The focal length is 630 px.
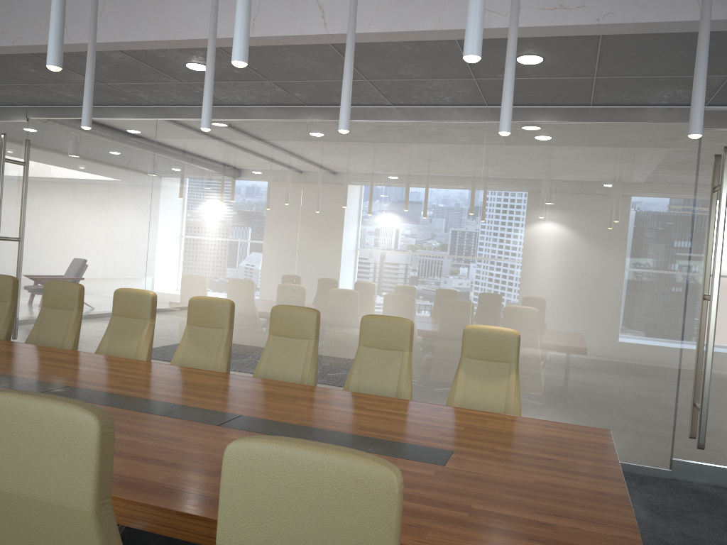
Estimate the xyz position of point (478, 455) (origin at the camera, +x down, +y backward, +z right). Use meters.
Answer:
(0.92, -3.17, 0.58)

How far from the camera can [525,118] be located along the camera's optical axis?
20.8 feet

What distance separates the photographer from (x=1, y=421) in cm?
168

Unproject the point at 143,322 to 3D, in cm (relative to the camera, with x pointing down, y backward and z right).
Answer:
(45, -564, -197)

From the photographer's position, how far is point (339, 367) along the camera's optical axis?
22.8 feet

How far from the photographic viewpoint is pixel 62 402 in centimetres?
164

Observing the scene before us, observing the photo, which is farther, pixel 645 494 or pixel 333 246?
pixel 333 246

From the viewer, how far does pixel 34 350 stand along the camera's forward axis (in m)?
5.09

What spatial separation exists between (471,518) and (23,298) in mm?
7732

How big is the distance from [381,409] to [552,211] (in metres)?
3.25

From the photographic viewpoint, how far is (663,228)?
597 centimetres

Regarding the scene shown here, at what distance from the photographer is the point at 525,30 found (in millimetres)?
4313

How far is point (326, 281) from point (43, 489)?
213 inches

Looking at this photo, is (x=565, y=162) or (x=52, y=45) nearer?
(x=52, y=45)

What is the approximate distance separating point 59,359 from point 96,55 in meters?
2.82

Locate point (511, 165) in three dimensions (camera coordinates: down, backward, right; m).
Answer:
(-1.09, -6.40, 1.50)

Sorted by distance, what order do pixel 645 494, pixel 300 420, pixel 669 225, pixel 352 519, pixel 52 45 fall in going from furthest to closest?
pixel 669 225
pixel 645 494
pixel 300 420
pixel 52 45
pixel 352 519

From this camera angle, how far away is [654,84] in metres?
5.30

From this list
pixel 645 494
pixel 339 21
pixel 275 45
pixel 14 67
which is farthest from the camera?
pixel 14 67

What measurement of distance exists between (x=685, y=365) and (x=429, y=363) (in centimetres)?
244

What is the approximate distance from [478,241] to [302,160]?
220 centimetres

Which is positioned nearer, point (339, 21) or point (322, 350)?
point (339, 21)

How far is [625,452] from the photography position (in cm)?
606
